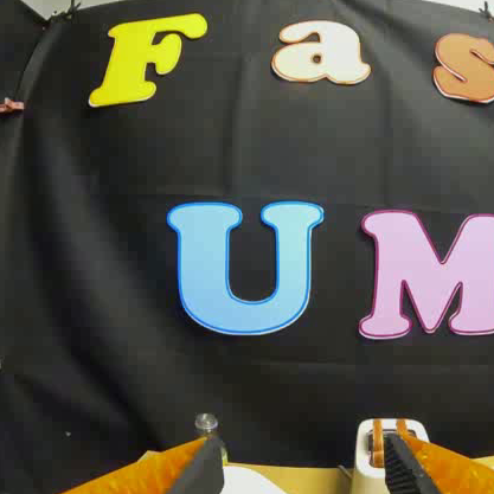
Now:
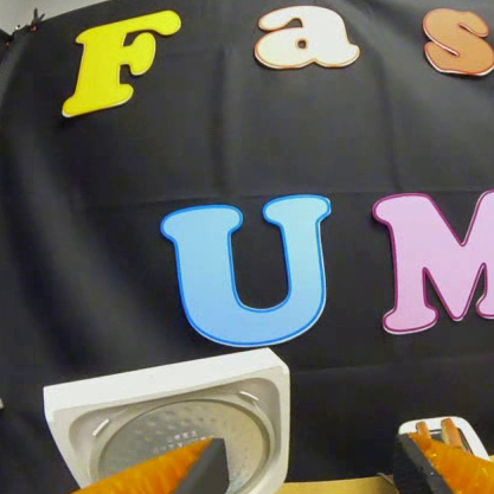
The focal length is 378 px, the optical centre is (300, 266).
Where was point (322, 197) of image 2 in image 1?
[317, 205]
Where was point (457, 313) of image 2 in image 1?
[430, 326]
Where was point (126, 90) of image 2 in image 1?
[149, 87]
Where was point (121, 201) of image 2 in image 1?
[133, 191]
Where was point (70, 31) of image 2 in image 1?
[103, 23]
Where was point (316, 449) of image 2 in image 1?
[281, 436]
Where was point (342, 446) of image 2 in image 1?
[305, 436]
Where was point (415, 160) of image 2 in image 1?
[408, 179]
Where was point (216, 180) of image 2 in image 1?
[222, 180]
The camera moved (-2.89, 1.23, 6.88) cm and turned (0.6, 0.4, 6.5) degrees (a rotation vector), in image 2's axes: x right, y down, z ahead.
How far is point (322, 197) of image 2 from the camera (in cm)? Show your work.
Same point in image 1: (317, 205)
Lens distortion: too large to triangulate
Estimated depth ≈ 72.3 cm
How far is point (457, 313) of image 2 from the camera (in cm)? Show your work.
Same point in image 1: (430, 326)
Lens distortion: too large to triangulate
Estimated depth ≈ 71.1 cm
